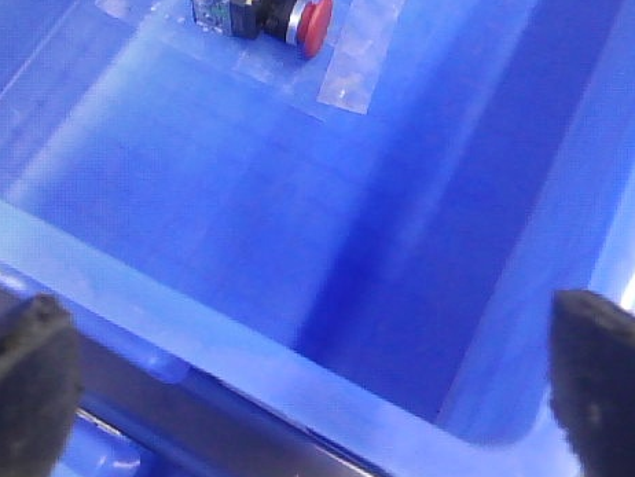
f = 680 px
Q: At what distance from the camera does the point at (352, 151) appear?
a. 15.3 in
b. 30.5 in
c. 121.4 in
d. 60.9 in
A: a.
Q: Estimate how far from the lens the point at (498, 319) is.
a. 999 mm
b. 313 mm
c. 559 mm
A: b.
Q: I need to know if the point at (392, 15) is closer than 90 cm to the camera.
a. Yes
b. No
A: a.
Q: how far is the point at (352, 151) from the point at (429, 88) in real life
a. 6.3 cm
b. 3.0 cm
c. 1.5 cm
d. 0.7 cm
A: a.
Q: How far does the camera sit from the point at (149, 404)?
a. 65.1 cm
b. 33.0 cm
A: b.
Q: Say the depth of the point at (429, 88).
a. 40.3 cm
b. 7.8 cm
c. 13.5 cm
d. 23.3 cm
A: a.
